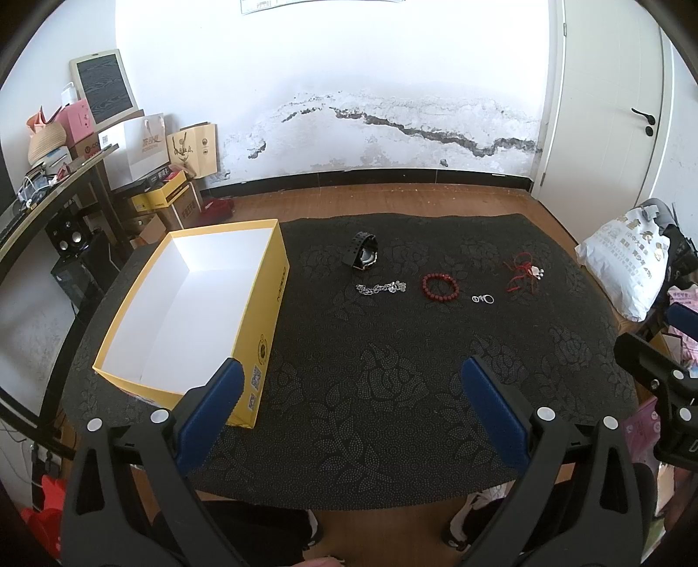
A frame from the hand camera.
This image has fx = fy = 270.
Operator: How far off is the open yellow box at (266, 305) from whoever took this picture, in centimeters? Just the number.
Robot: 36.4
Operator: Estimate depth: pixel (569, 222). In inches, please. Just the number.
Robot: 50.2
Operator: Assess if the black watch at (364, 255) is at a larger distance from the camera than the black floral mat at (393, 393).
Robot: yes
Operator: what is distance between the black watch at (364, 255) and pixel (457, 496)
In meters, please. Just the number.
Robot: 0.412
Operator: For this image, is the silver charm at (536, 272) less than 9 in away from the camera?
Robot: no
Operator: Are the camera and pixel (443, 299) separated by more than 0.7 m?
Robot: no
